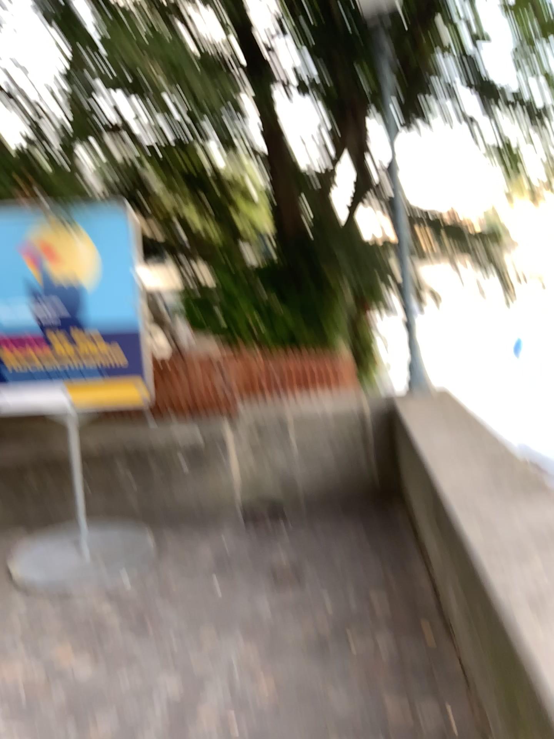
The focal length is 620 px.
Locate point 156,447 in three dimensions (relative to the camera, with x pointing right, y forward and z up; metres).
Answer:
(-0.91, 4.60, -0.60)

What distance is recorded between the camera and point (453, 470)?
2584mm

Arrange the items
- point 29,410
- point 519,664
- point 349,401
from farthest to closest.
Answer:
point 349,401, point 29,410, point 519,664

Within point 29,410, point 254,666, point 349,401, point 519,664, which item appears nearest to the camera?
point 519,664

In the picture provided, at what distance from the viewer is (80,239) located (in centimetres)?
394

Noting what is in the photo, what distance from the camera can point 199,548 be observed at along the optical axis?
4031mm

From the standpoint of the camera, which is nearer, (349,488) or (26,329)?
(26,329)

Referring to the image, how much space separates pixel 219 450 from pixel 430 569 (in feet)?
6.59

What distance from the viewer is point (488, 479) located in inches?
96.6

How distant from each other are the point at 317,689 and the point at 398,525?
5.53ft

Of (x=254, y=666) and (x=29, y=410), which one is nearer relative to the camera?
(x=254, y=666)

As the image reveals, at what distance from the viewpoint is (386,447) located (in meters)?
4.46

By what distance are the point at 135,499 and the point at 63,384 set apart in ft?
3.69

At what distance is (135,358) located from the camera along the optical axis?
4059 mm

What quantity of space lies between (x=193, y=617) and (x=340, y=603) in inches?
29.5

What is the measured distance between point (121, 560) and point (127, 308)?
160 cm

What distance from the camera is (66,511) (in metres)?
4.59

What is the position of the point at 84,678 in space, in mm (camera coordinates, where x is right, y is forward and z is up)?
(-866, 2756, -1384)

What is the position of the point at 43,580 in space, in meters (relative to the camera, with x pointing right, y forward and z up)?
(-1.42, 3.73, -1.28)

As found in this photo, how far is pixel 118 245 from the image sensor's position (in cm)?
392

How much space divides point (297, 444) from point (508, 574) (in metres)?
2.87

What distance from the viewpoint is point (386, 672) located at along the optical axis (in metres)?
2.50

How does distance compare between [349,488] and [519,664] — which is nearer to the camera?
[519,664]
